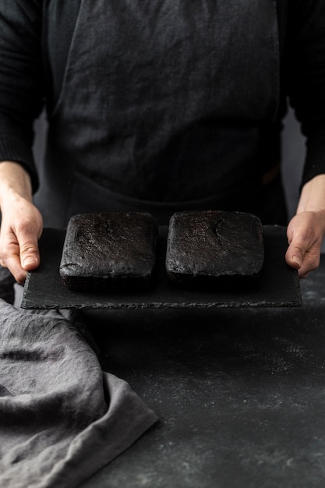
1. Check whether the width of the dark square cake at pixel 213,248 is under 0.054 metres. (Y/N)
N
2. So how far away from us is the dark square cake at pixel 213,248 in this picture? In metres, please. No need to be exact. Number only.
1.4
